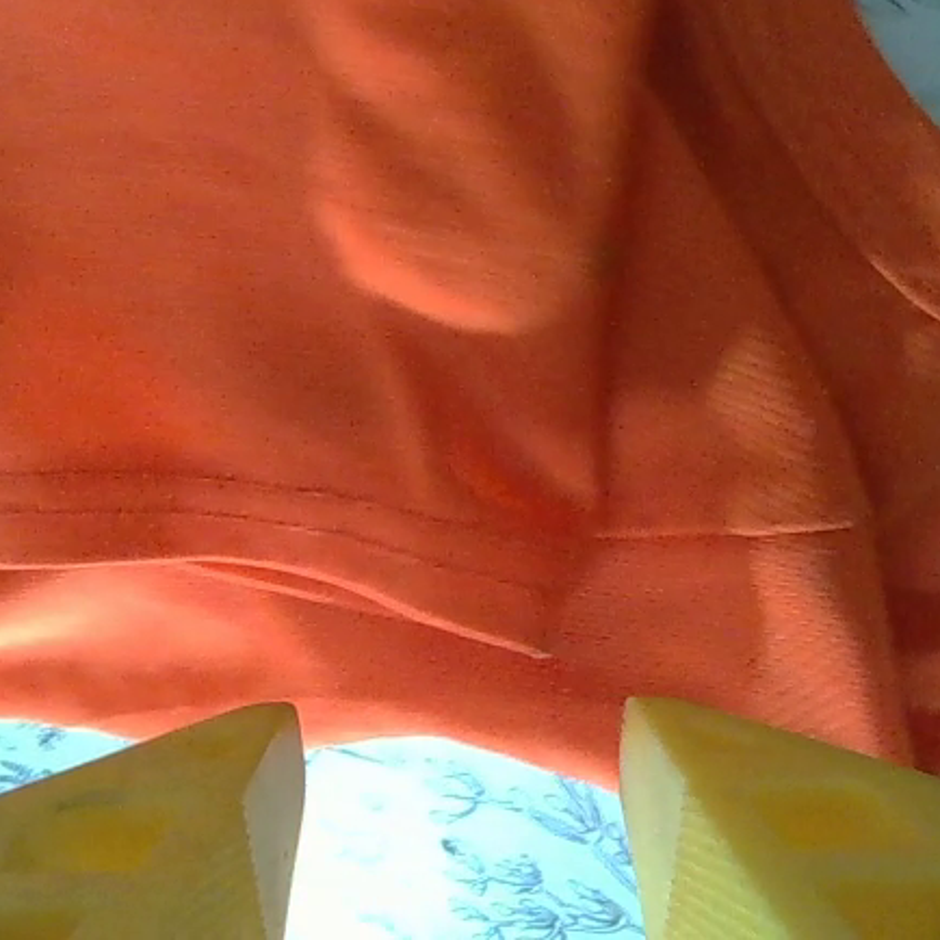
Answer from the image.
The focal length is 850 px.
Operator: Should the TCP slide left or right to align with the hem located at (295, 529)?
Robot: Left
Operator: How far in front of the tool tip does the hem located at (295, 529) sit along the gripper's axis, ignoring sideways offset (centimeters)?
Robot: ~4 centimeters
